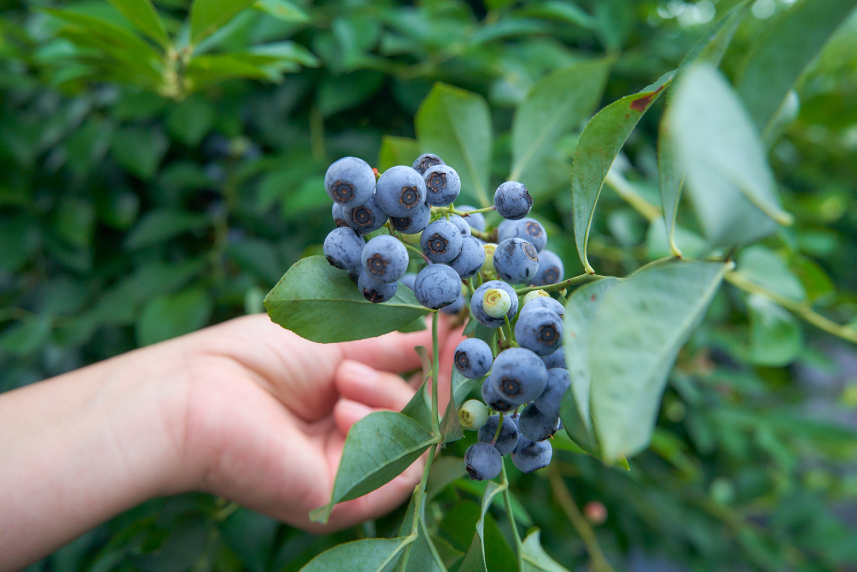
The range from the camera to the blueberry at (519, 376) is 14 cm.
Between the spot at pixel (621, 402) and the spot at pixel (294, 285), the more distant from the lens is the spot at pixel (294, 285).
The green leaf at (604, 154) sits 15 cm from the camera.
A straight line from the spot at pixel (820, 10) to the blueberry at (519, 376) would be 10 cm long.
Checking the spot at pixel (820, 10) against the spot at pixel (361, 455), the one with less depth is the spot at pixel (820, 10).
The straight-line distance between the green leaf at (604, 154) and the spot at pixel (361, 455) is 10 cm.
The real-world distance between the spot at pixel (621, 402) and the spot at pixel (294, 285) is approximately 9 cm.
